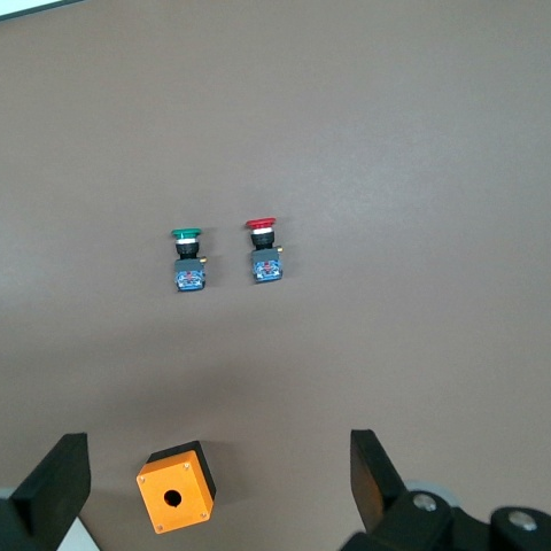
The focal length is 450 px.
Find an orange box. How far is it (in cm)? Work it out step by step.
Location: (173, 481)
Edges: (164, 450), (189, 525)
Apparent size = √((189 − 164)² + (525 − 450)²) = 79 px
Actual size ≈ 9.7 cm
Depth = focal length × actual size ÷ apparent size = 450 × 9.7 ÷ 79 = 55.3 cm
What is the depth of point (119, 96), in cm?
57.7
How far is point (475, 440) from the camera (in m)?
0.576
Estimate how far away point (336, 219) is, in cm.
56.9
